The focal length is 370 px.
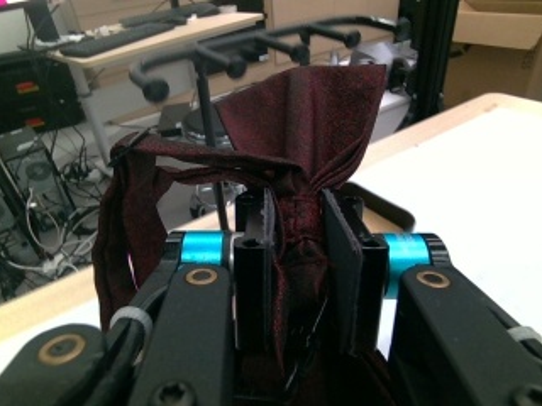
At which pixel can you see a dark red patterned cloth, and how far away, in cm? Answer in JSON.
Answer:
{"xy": [300, 127], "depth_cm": 12.3}

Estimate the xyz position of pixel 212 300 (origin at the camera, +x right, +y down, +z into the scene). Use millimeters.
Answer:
(-10, 17, 64)

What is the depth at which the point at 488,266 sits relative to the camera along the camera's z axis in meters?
0.32

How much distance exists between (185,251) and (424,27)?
4.825ft

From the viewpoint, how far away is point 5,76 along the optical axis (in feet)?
6.87

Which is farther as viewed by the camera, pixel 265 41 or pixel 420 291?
pixel 265 41

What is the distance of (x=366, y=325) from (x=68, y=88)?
2584 millimetres

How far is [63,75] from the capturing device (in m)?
2.17

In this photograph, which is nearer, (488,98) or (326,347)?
(326,347)

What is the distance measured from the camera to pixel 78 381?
5.0 cm

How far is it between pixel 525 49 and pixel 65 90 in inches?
96.15

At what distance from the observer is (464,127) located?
533 mm

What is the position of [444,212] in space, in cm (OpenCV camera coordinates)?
(17.7, 0.9, 38.0)

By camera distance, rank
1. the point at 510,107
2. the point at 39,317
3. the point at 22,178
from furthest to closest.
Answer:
the point at 22,178
the point at 510,107
the point at 39,317

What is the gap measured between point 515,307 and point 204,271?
0.30m

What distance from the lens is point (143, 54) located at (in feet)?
3.97

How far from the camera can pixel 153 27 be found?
1372 millimetres

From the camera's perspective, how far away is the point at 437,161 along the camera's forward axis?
0.46 m
